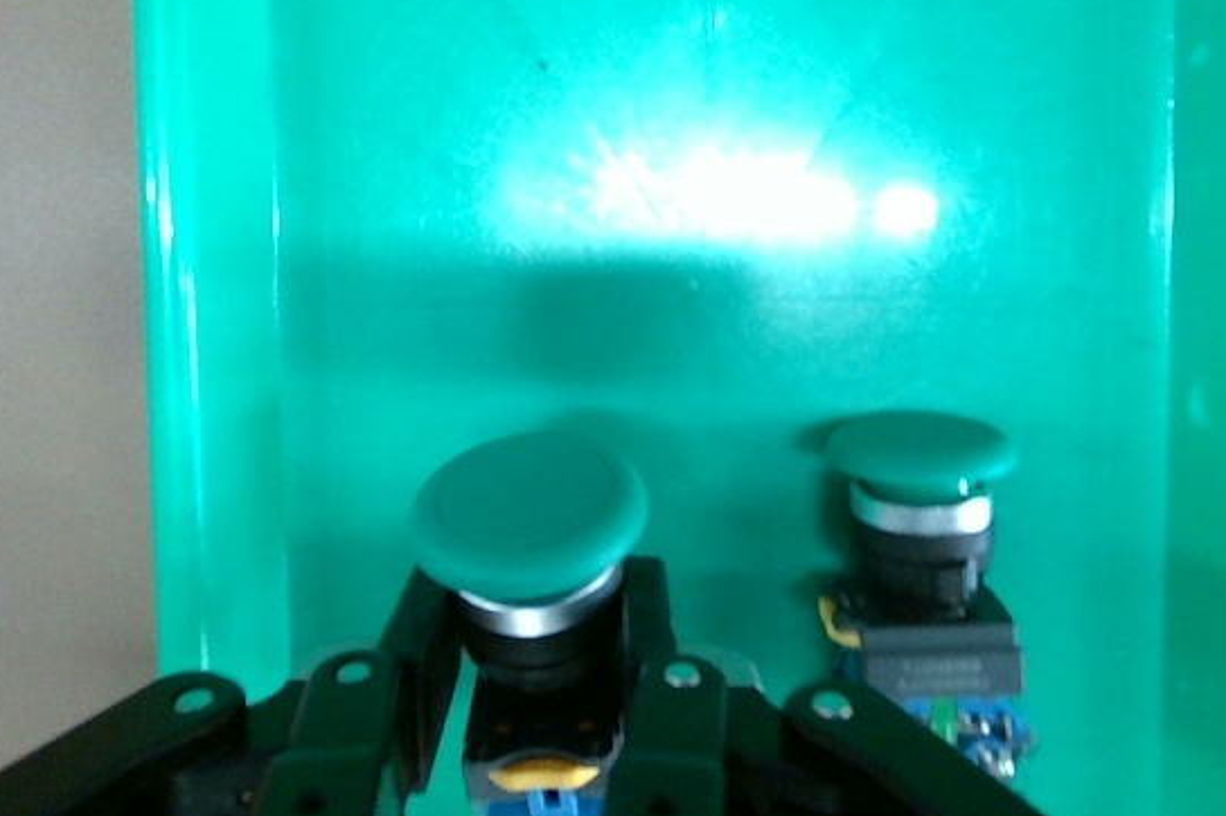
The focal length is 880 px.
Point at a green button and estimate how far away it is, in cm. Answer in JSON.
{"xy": [519, 521], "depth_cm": 13.4}
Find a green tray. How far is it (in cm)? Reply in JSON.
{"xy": [683, 109], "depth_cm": 20.4}
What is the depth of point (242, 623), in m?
0.205
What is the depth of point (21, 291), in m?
0.216
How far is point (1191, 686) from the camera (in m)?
0.199
